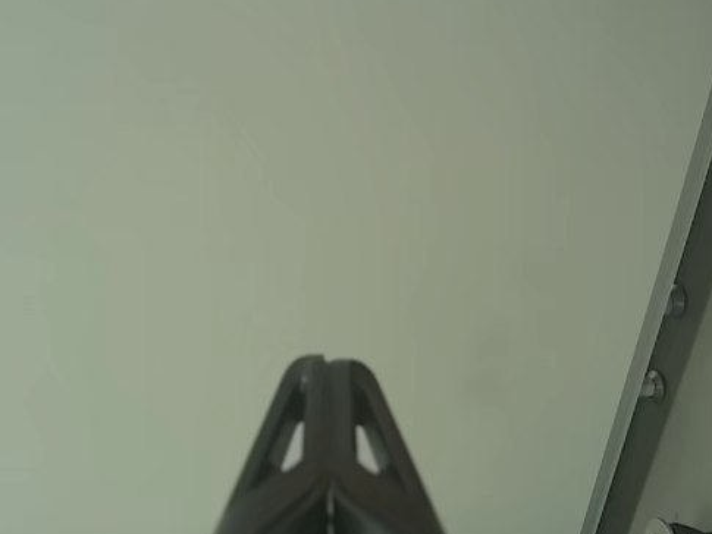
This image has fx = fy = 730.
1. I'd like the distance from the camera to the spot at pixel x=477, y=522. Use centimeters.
86 cm.
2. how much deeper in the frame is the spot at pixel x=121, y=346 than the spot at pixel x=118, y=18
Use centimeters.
12 cm.
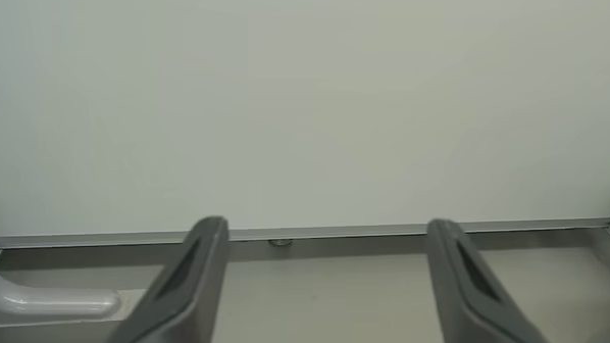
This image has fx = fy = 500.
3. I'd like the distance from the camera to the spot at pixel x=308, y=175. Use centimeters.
66 cm.
